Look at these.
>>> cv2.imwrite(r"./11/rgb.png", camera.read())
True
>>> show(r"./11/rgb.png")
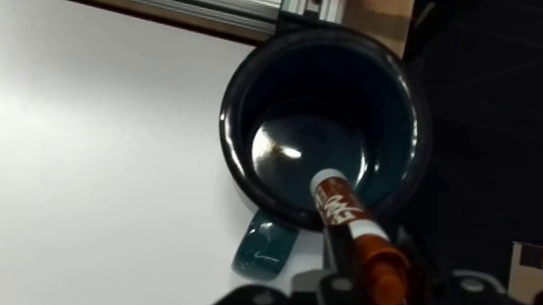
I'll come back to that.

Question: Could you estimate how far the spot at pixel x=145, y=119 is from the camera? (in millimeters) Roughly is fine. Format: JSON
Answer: {"estimate_mm": 355}

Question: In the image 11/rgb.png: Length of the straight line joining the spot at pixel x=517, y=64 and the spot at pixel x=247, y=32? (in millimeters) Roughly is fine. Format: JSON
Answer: {"estimate_mm": 1010}

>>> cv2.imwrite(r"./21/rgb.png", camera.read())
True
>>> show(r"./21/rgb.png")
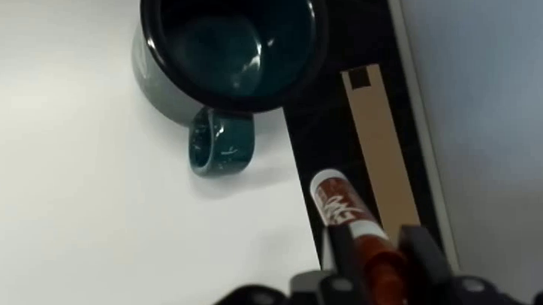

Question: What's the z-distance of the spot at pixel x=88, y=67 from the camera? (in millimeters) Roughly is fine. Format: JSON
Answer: {"estimate_mm": 361}

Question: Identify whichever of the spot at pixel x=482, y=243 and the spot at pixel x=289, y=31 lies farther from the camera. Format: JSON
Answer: {"estimate": "spot at pixel x=482, y=243"}

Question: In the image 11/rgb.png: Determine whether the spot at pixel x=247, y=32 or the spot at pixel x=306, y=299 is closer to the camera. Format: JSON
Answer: {"estimate": "spot at pixel x=306, y=299"}

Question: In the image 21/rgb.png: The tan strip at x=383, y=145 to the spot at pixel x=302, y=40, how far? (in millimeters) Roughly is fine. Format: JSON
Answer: {"estimate_mm": 1013}

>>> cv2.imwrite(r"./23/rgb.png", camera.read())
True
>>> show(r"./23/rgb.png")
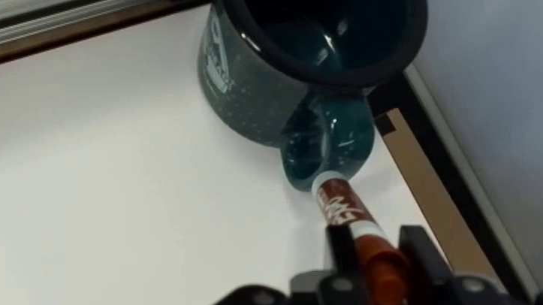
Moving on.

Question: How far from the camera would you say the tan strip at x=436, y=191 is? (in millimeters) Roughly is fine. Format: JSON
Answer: {"estimate_mm": 1251}

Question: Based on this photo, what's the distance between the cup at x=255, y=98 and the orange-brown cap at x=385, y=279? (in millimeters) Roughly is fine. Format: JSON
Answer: {"estimate_mm": 149}

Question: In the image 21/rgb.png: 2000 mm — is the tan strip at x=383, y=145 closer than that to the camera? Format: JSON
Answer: {"estimate": true}

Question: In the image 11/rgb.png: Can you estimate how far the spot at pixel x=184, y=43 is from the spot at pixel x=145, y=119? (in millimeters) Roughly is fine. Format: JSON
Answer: {"estimate_mm": 56}

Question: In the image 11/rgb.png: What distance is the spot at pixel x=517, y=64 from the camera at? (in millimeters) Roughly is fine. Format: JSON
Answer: {"estimate_mm": 1211}

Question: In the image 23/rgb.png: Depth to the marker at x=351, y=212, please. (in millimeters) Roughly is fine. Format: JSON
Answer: {"estimate_mm": 185}

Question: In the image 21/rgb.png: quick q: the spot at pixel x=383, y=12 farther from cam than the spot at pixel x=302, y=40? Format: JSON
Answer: {"estimate": true}

